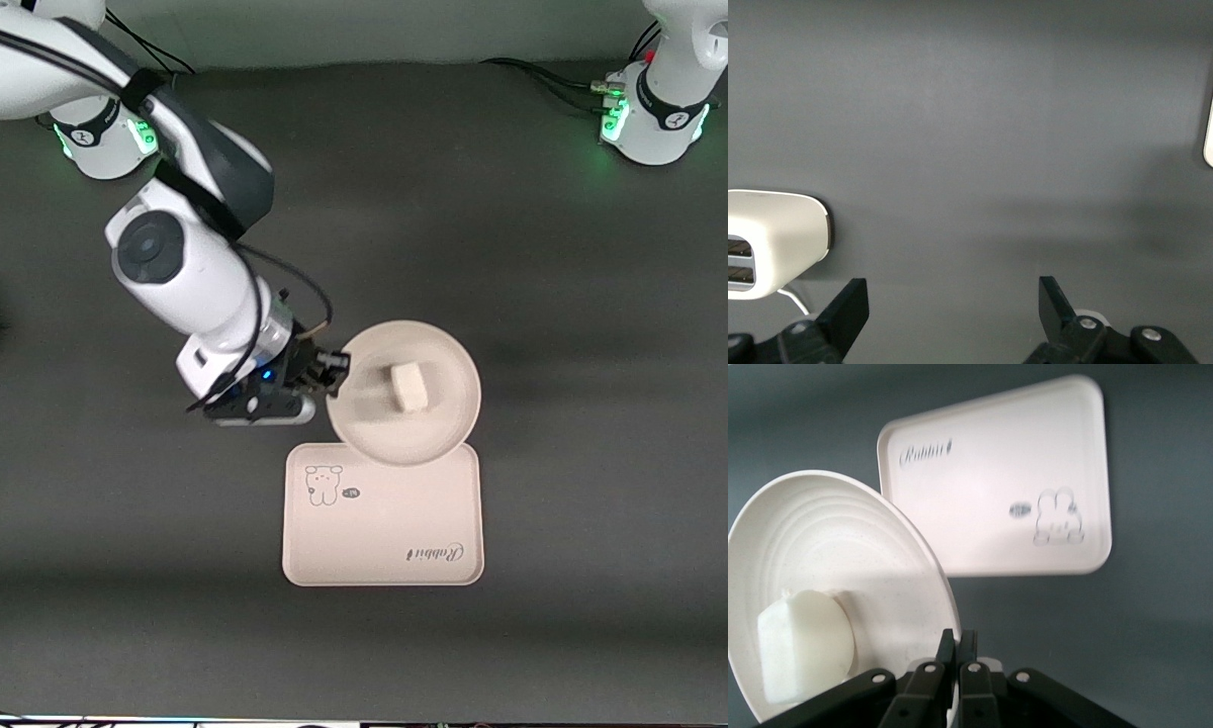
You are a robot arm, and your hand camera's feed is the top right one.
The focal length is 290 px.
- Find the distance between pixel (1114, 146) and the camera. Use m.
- 0.512 m
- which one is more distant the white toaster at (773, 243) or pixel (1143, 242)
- pixel (1143, 242)
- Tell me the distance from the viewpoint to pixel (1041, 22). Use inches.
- 19.0 in
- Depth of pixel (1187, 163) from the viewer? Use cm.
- 50.8 cm
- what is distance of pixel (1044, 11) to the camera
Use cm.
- 48.0 cm
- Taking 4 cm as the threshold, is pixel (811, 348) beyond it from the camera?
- yes
